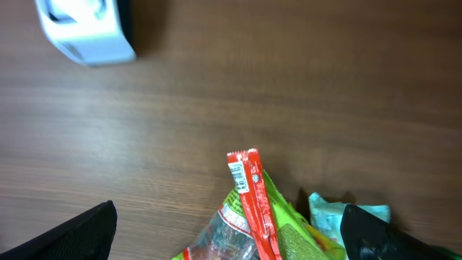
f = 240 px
What is the distance that the fingertips are from the green packet at pixel (224,242)?

about 18.4 cm

whats the distance gripper tips -> the red packet at pixel (244,163)

about 15.2 cm

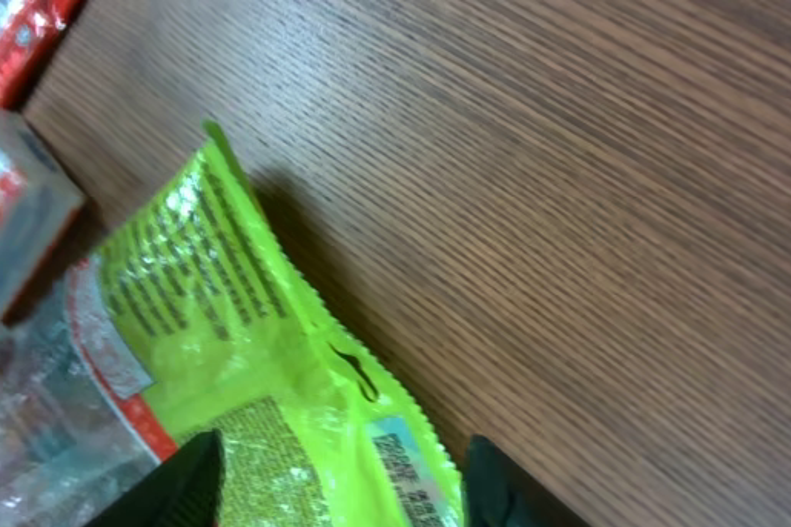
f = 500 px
What is the distance that the fingertips are from the packet at pixel (182,343)?

about 7.7 cm

